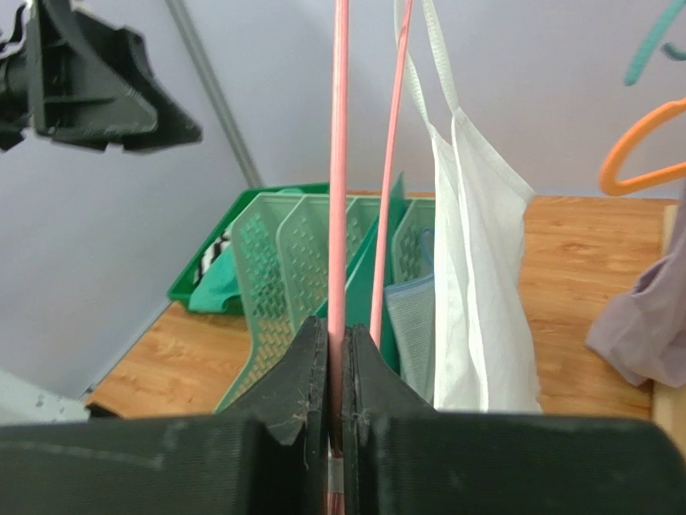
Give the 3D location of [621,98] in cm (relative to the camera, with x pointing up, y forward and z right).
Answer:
(26.1, 81.8, 45.9)

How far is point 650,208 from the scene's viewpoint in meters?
0.87

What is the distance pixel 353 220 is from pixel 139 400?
0.52 meters

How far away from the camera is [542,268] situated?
0.84m

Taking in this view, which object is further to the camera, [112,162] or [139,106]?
[112,162]

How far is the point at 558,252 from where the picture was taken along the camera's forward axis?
85.4 centimetres

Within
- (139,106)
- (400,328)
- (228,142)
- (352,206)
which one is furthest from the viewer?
(228,142)

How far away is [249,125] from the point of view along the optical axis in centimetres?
123.0

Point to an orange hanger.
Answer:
(653, 121)

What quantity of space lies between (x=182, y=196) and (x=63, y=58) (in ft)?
2.73

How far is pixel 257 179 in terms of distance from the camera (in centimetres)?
133.5

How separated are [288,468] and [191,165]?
1.19m

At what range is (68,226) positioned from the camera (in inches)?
36.14

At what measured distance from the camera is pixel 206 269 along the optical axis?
1.01 m

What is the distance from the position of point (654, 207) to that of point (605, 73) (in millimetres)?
252

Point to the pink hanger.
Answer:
(340, 159)

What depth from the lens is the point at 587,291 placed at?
77.2 centimetres

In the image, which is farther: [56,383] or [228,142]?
[228,142]

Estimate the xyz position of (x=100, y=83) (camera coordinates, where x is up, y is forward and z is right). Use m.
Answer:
(0.118, 0.336, -0.165)
